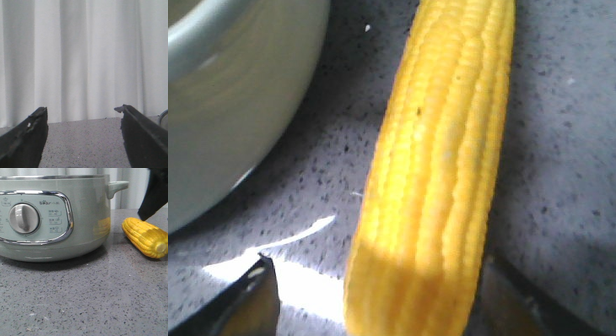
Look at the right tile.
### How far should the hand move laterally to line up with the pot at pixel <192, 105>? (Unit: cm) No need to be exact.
left 7 centimeters

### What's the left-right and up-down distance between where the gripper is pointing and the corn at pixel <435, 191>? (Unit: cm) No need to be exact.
right 2 centimeters, then up 1 centimeter

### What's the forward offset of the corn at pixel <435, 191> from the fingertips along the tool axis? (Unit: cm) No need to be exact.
3 centimeters

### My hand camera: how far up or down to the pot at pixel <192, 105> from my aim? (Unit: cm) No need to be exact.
up 4 centimeters

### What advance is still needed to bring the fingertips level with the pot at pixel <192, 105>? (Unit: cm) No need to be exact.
6 centimeters

